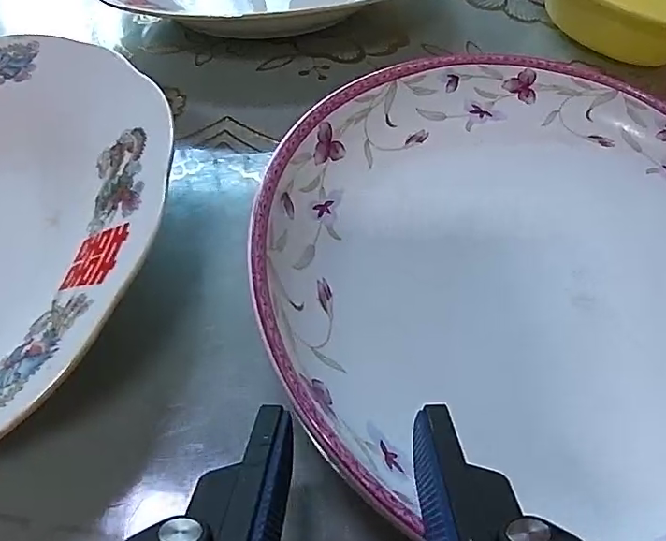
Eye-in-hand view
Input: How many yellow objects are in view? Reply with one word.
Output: One
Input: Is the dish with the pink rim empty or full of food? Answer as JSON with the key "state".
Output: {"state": "empty"}
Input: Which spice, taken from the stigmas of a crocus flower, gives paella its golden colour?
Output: Saffron
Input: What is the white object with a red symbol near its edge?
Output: A plate
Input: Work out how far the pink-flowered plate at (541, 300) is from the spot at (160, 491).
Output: ~0.128 metres.
